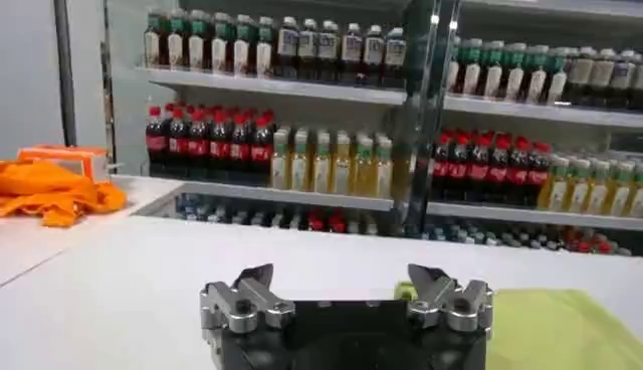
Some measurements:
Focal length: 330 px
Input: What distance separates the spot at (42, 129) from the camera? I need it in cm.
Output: 166.6
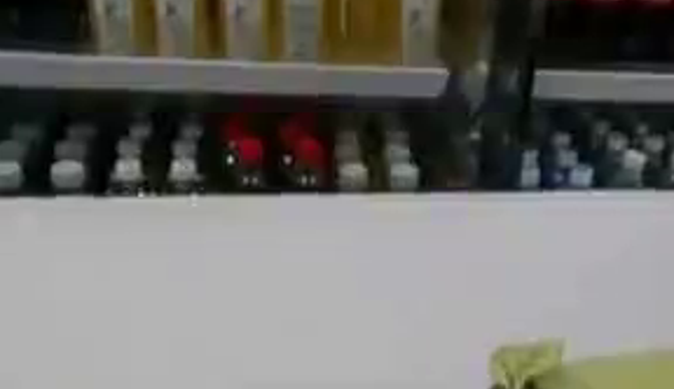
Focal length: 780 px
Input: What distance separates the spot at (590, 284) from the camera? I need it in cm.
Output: 41.7
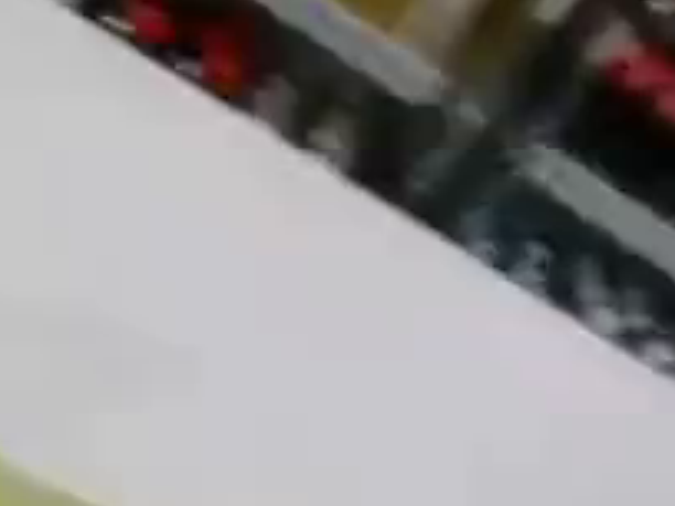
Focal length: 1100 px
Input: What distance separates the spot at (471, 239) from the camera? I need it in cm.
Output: 121.4
